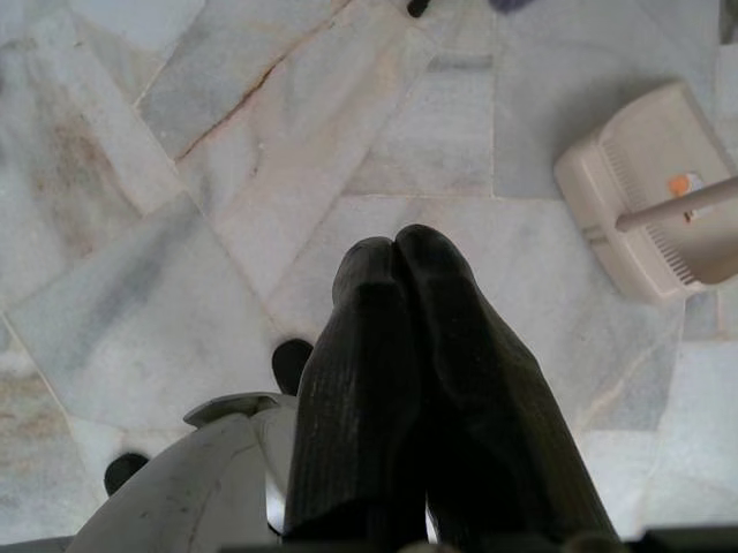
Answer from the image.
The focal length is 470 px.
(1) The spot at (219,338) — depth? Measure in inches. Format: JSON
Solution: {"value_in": 25.4}
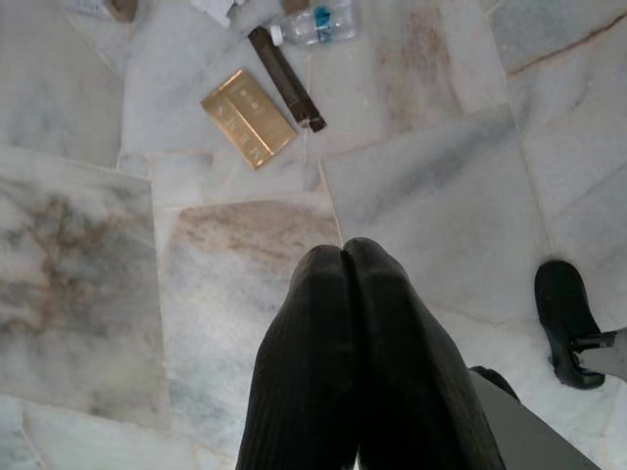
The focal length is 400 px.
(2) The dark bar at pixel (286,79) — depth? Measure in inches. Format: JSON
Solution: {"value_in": 24.5}
